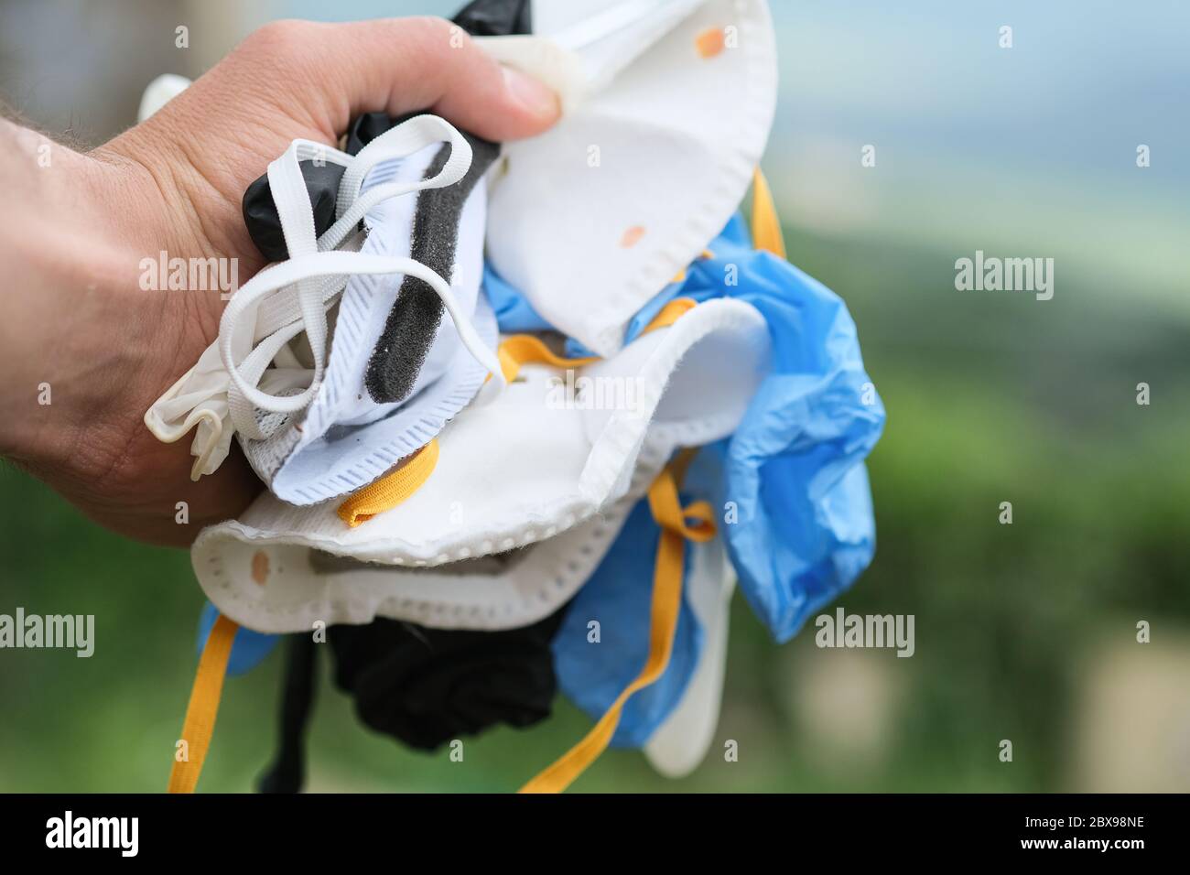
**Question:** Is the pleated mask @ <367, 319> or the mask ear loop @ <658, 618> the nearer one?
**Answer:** The pleated mask.

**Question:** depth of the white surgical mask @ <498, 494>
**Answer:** 32.8 cm.

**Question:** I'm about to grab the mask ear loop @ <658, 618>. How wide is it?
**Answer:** 0.7 cm.

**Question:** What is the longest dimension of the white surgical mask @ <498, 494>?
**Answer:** 14.4 cm.

